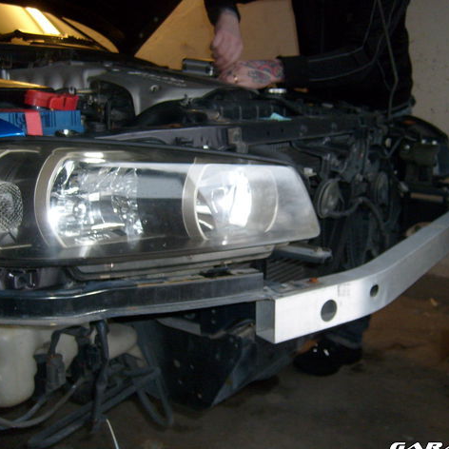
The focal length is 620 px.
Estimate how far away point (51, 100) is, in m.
1.252
